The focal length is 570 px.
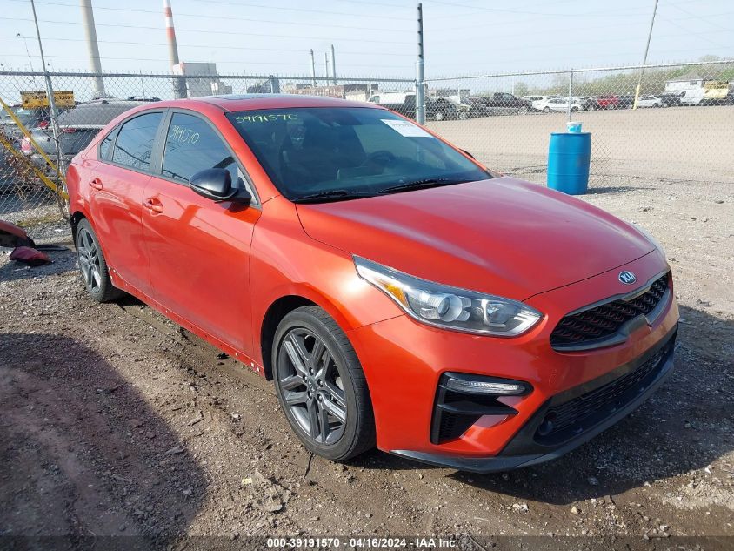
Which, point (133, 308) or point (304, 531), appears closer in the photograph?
point (304, 531)

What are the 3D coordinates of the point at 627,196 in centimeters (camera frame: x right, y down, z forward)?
(415, -126, 916)

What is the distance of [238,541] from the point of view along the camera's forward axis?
236cm

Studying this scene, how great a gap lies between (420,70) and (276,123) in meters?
8.63

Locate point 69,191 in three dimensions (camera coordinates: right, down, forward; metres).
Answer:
(-2.68, -0.75, 5.17)

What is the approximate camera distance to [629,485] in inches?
103

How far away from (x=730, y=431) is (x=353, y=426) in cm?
201

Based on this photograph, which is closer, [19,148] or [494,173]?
[494,173]

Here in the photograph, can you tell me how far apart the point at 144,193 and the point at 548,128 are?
21.4 m

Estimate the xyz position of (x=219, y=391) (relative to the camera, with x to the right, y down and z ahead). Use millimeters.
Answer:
(-923, 724, 3597)

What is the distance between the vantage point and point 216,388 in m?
3.63

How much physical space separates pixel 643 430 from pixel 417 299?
5.28 feet

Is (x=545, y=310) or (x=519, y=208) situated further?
(x=519, y=208)

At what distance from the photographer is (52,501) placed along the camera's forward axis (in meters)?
2.61

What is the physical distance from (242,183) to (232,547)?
5.88 feet

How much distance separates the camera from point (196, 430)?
3.17m

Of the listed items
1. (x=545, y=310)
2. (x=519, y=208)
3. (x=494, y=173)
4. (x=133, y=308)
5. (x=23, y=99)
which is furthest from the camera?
(x=23, y=99)

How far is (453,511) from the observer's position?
2.50 meters

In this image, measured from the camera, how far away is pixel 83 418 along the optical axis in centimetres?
332

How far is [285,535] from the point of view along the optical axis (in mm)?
2388

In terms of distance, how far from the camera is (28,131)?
8707 millimetres

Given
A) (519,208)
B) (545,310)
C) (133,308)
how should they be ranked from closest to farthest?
(545,310)
(519,208)
(133,308)

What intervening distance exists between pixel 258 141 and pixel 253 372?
152 centimetres
